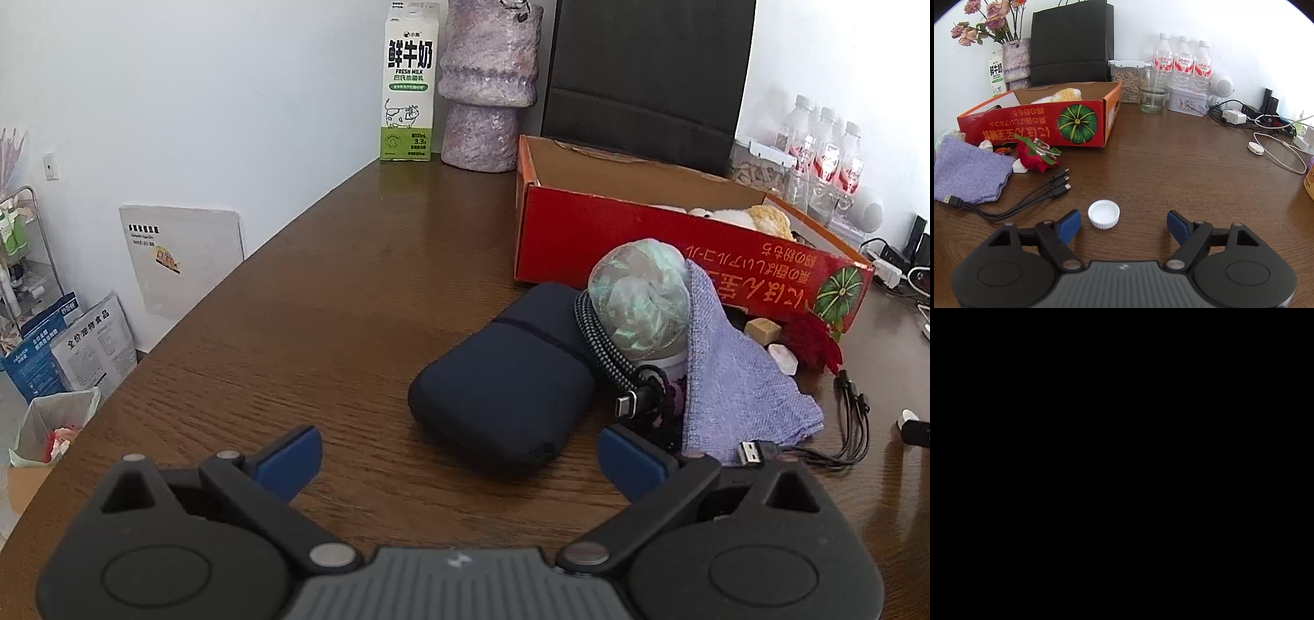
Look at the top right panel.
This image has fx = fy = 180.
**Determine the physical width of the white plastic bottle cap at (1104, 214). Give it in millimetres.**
31 mm

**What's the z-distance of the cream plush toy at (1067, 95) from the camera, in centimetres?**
27.4 cm

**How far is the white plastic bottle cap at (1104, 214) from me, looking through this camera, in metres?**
0.165 m

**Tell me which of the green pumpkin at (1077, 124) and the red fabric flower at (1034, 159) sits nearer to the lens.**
The red fabric flower

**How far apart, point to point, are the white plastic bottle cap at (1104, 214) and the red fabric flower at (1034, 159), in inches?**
4.5 in

